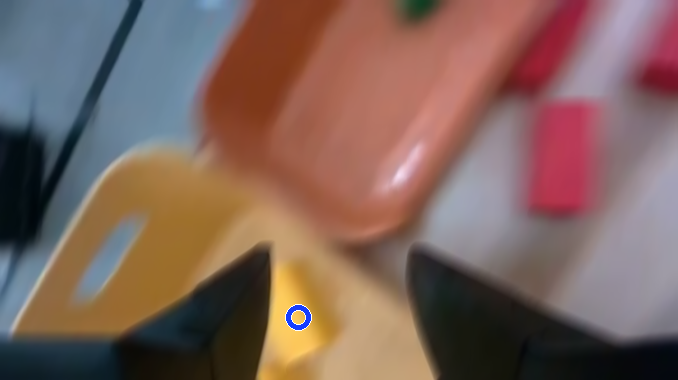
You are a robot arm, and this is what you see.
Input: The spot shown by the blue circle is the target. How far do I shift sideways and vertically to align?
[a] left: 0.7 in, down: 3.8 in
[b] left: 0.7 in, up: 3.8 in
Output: [a] left: 0.7 in, down: 3.8 in
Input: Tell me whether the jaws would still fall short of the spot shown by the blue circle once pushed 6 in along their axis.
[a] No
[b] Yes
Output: [a] No
